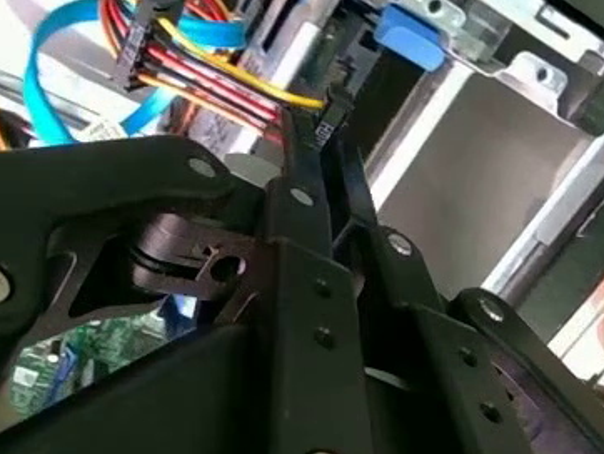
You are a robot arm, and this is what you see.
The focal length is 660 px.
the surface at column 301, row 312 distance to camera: 3.5 in
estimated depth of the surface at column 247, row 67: 8.1 in
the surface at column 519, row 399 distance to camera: 4.5 in
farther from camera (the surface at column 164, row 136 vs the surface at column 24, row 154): the surface at column 164, row 136
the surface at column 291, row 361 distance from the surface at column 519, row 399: 2.1 in
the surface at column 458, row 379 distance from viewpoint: 3.6 in
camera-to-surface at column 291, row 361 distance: 3.1 in
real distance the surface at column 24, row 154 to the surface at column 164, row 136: 1.1 in
